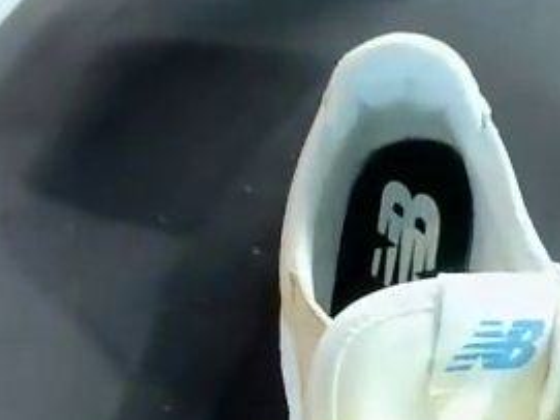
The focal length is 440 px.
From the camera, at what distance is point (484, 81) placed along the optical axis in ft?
0.826

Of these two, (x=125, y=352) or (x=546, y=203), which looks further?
(x=125, y=352)

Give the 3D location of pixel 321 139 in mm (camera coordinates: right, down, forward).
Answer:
(13, -24, 146)

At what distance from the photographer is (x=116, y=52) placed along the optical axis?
361mm

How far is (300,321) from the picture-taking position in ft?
0.422

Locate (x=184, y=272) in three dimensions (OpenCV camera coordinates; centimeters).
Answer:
(-5.6, 3.2, 24.7)

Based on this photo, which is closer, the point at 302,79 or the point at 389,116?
the point at 389,116

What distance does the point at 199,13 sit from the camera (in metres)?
0.350

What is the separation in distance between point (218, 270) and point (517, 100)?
20.6 cm

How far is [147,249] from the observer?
261 millimetres

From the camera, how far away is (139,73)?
0.336 meters

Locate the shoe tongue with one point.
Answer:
(445, 365)

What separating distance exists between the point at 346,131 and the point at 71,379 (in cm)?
22.6

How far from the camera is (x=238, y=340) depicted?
0.222m

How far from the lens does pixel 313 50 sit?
0.294m

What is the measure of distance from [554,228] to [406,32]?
172 mm

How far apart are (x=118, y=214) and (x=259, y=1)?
7.68 inches

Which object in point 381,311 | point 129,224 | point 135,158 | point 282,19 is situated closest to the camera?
point 381,311
